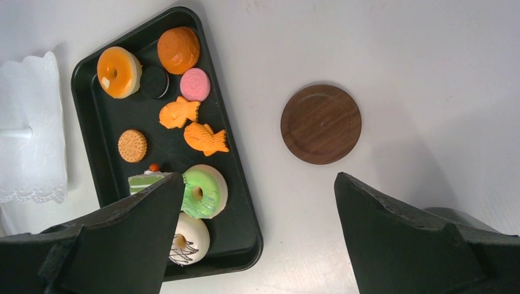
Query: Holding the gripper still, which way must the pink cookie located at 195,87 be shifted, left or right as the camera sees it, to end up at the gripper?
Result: Right.
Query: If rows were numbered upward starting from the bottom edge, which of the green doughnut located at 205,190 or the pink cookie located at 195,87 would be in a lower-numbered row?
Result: The green doughnut.
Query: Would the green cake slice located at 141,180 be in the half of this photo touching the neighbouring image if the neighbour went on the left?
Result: Yes.
